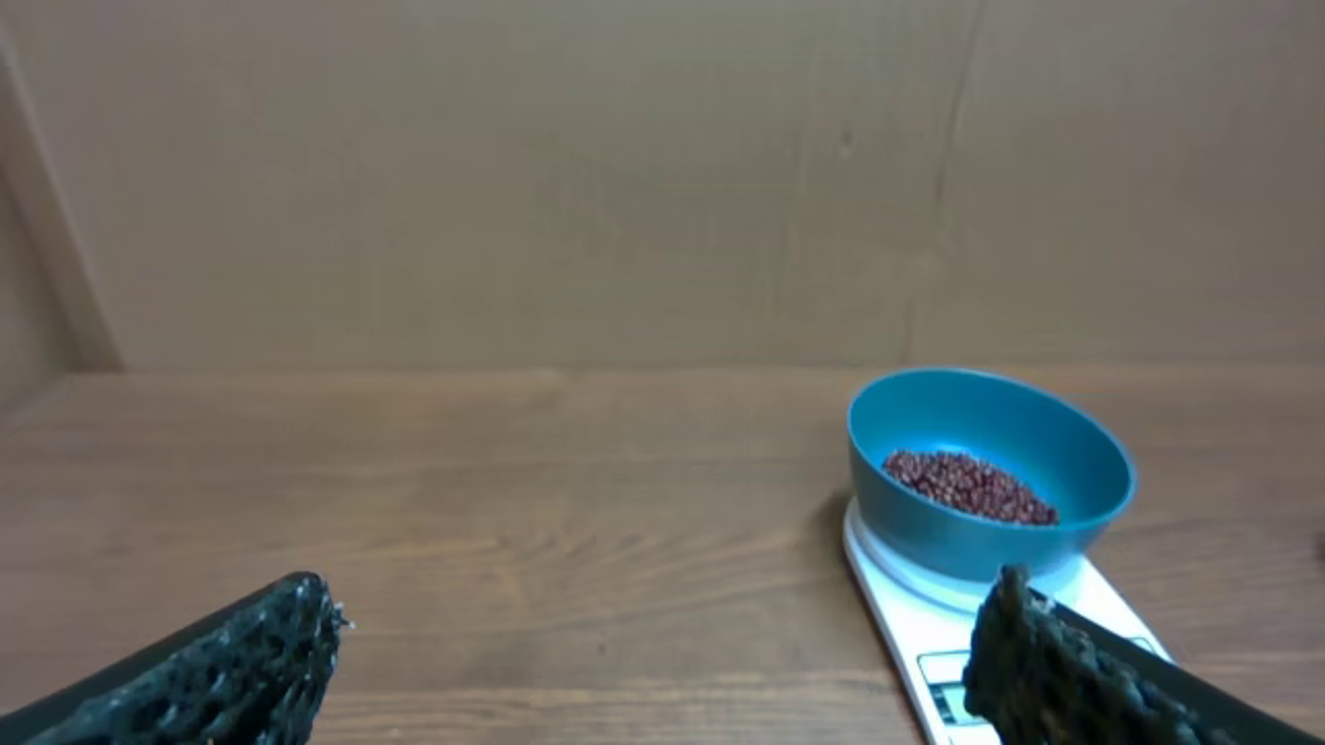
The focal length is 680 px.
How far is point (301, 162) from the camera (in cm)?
59.4
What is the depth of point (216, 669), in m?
0.071
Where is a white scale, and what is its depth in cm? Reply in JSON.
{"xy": [922, 601], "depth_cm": 40.9}
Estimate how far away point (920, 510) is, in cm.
37.7
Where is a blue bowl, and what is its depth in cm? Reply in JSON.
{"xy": [932, 410], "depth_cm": 49.9}
